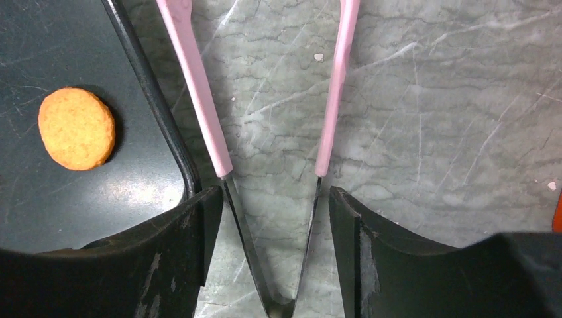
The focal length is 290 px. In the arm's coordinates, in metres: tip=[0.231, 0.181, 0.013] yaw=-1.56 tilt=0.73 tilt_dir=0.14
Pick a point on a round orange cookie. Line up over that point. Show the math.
Round orange cookie: at (77, 122)
Spot straight below the gripper: (276, 190)
Gap right in the image ≈ -0.103 m
Gap up in the image ≈ 0.037 m
Image right, in the arm's axes = (cos(yaw), sin(yaw)) = (cos(-1.56), sin(-1.56)) = (0.011, -1.000)
Image up, in the arm's axes = (-sin(yaw), cos(yaw)) = (1.000, 0.011)
Move = gap right · image right + gap up · image up = -0.103 · (0.011, -1.000) + 0.037 · (1.000, 0.011) = (0.036, 0.103) m
Goal = tip + move = (0.231, 0.181) + (0.036, 0.103) = (0.267, 0.284) m
Length of the move = √(0.036² + 0.103²) = 0.109 m
Already lined up (within 0.02 m)? 0.109 ≥ 0.02, so no
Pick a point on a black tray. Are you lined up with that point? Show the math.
Black tray: at (65, 207)
Spot straight below the gripper: (276, 190)
Gap right in the image ≈ -0.124 m
Gap up in the image ≈ -0.013 m
Image right, in the arm's axes = (cos(yaw), sin(yaw)) = (cos(-1.56), sin(-1.56)) = (0.011, -1.000)
Image up, in the arm's axes = (-sin(yaw), cos(yaw)) = (1.000, 0.011)
Move = gap right · image right + gap up · image up = -0.124 · (0.011, -1.000) + (-0.013) · (1.000, 0.011) = (-0.014, 0.124) m
Goal = tip + move = (0.231, 0.181) + (-0.014, 0.124) = (0.217, 0.305) m
Length of the move = √((-0.014)² + 0.124²) = 0.125 m
Lined up (within 0.02 m)? 0.125 ≥ 0.02, so no
